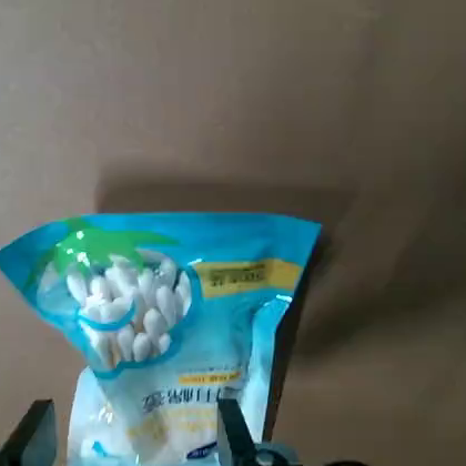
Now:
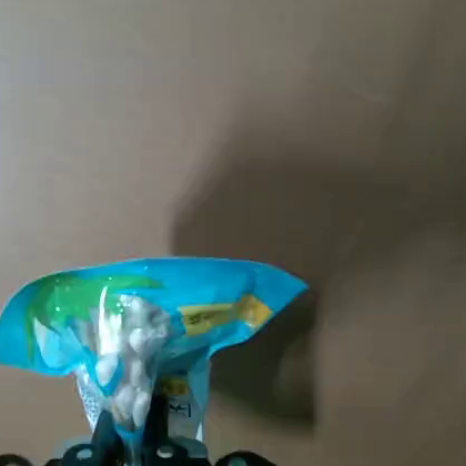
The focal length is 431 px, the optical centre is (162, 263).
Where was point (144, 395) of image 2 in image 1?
moved
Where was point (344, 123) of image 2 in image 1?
[326, 51]
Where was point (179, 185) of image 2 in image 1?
[126, 147]
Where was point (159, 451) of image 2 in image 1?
on the gripper
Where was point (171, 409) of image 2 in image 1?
moved
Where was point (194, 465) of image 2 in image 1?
on the gripper
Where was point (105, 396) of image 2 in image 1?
moved
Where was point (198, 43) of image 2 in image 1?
out of view
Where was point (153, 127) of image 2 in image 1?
[87, 70]
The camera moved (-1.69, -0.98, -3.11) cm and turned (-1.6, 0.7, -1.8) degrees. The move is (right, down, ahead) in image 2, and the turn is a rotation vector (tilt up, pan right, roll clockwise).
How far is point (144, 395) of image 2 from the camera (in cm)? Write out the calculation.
Match in image 1: it moved, so can't triangulate
Estimated depth ≈ 12.4 cm
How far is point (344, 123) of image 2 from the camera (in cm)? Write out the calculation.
Match in image 1: (326, 51)
Lens distortion: small
Corrected for the turn = (326, 51) rotated by (1.6, -0.7, 1.8) degrees = (329, 42)
Disparity in y = 42 − 123 = -81 px
Pixels from centre = 42 − 263 = -221 px
Depth = (focal length × move down − pixels from centre × move ahead) ÷ disparity = (431 × (-0.98) − (-221) × (-3.11)) ÷ (-81) = (-422.38 − 687.31) ÷ (-81) = -1109.69 ÷ (-81) = 13.7 cm
